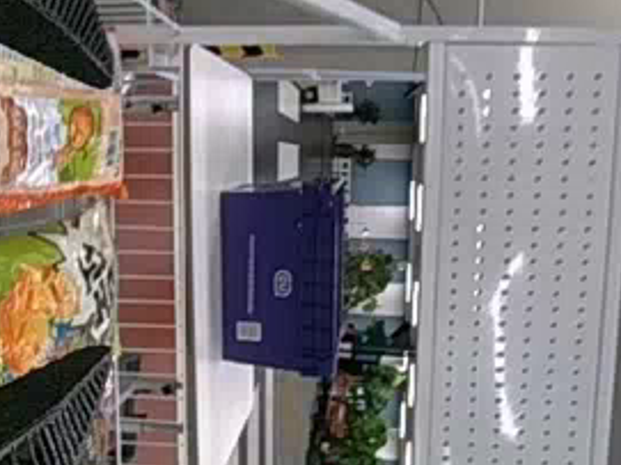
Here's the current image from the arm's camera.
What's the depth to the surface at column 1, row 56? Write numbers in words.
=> Thirty-one centimetres
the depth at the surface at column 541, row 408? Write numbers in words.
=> Fifty-two centimetres
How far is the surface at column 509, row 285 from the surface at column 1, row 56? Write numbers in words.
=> Forty-seven centimetres
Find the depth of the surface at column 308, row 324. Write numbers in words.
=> One hundred thirty-eight centimetres
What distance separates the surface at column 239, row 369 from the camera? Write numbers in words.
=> One hundred sixty centimetres
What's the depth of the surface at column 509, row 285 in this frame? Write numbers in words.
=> Fifty centimetres
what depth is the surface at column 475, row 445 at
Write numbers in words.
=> Fifty-two centimetres
